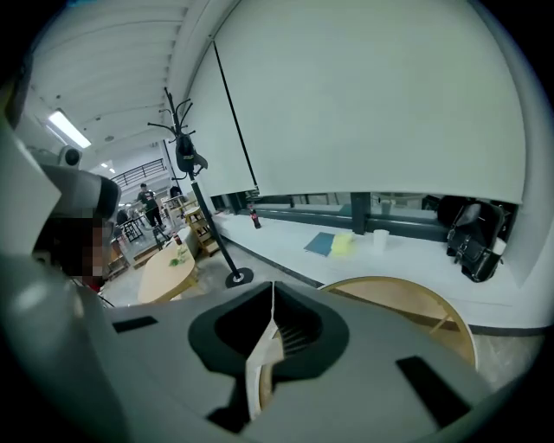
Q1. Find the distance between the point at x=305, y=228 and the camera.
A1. Its depth is about 99.1 cm.

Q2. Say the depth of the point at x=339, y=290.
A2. Close to 42.1 cm.

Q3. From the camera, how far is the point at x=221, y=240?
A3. Looks like 104.5 cm.

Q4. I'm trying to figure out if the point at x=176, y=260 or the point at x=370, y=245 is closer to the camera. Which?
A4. Should be the point at x=370, y=245.

